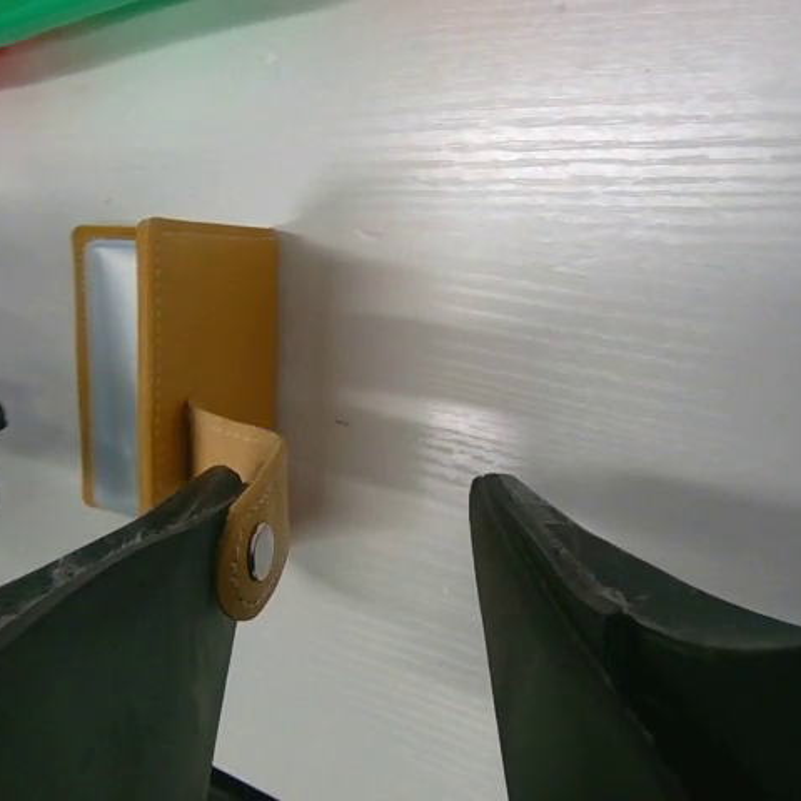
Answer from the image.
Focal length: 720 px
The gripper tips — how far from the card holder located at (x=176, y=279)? 0.072 m
